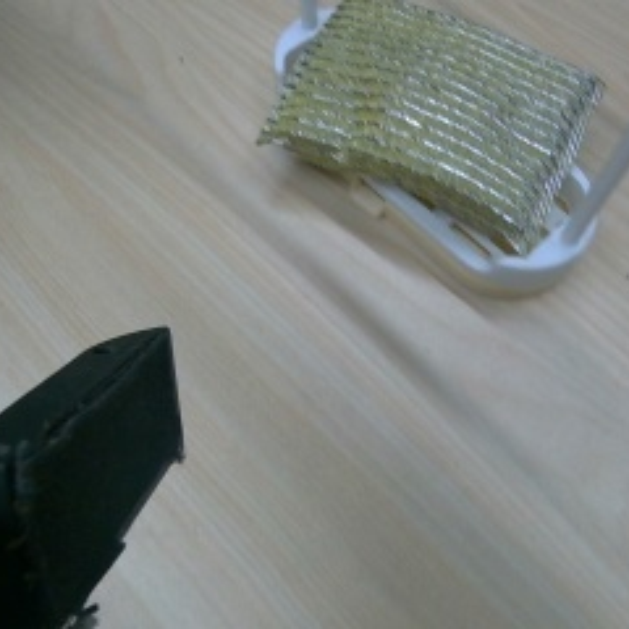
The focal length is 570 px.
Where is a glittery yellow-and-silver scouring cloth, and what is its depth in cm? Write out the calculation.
Position in the image: (428, 106)
Endpoints: (303, 55), (568, 169)
Size in pixels = √((568 - 303)² + (169 - 55)²) = 288 px
Real size ≈ 12.3 cm
Depth = focal length · real size / size in pixels = 570 · 12.3 / 288 = 24.3 cm
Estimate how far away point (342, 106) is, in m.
0.233
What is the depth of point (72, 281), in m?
0.234
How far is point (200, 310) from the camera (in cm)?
23.3
